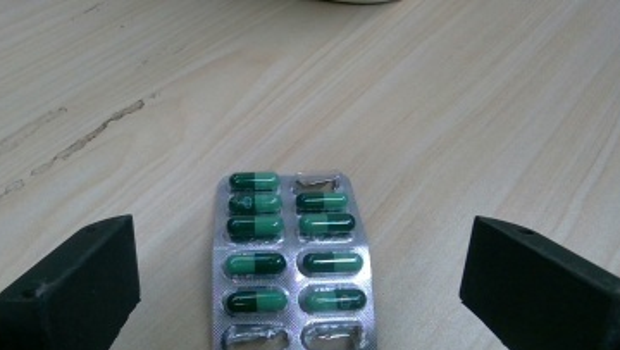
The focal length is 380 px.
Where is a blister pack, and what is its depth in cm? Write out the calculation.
Pixel: (293, 330)
Edges: (212, 275), (371, 275)
Size in pixels = 371 - 212 = 159 px
Physical size ~ 5.9 cm
Distance = focal length * physical size / size in pixels = 380 * 5.9 / 159 = 14.1 cm
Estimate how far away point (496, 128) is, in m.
0.186
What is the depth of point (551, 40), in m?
0.218
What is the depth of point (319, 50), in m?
0.207
